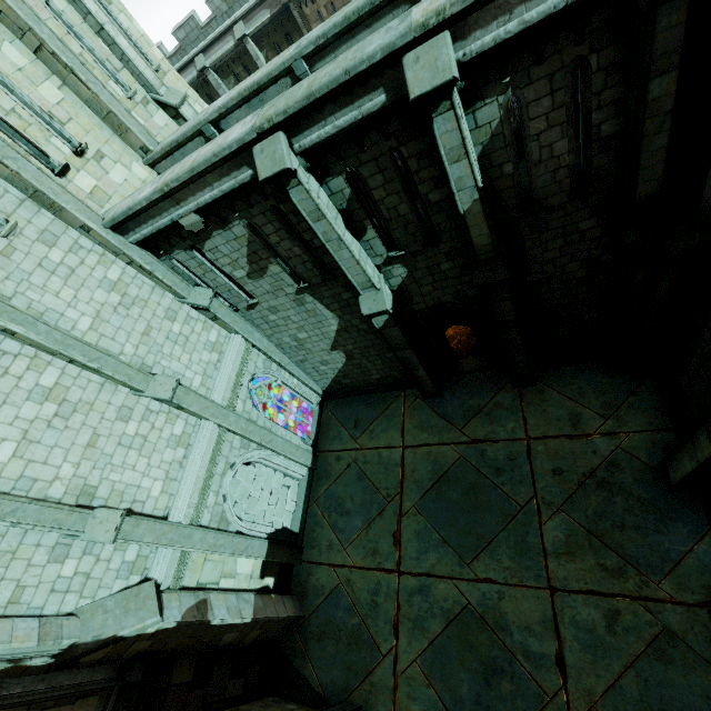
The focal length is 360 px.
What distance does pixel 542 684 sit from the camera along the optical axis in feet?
27.8

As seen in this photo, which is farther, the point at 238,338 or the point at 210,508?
the point at 238,338

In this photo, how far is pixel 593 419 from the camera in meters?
10.7

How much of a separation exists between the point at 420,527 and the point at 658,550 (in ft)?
19.9

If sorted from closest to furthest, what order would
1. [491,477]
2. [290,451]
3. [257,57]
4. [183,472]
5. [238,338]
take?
1. [183,472]
2. [491,477]
3. [238,338]
4. [290,451]
5. [257,57]

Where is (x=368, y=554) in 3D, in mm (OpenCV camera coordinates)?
(430, 6705, 11953)

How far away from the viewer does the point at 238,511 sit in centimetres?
1183

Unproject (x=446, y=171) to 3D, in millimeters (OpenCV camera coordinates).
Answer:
(1760, -3574, 6910)

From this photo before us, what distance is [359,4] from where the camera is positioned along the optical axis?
7.54 metres

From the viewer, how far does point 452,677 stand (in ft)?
30.6

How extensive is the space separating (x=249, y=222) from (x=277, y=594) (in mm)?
11610

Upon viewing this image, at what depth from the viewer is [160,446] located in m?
9.69

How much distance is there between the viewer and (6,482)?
704 centimetres

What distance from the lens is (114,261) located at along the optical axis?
973 cm

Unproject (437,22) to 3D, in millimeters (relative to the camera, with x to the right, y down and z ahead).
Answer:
(1189, -4844, 5176)

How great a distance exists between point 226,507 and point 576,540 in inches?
393

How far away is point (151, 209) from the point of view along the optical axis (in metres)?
8.73

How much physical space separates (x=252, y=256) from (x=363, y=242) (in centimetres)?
322

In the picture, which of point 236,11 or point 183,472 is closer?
point 183,472

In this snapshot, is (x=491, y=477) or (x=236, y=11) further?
(x=236, y=11)

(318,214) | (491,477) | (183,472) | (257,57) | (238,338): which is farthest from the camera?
(257,57)

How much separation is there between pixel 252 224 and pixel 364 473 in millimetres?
9469

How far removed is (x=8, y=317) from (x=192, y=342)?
4426mm
